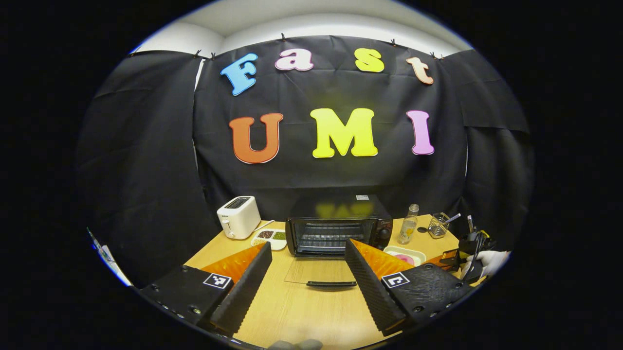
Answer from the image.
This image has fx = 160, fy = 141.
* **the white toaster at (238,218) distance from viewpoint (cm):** 53.7
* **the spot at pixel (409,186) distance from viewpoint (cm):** 70.0
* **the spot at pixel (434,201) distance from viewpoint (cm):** 70.1
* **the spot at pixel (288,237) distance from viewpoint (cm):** 45.5
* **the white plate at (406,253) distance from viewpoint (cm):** 40.5
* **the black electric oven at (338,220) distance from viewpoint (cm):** 40.6
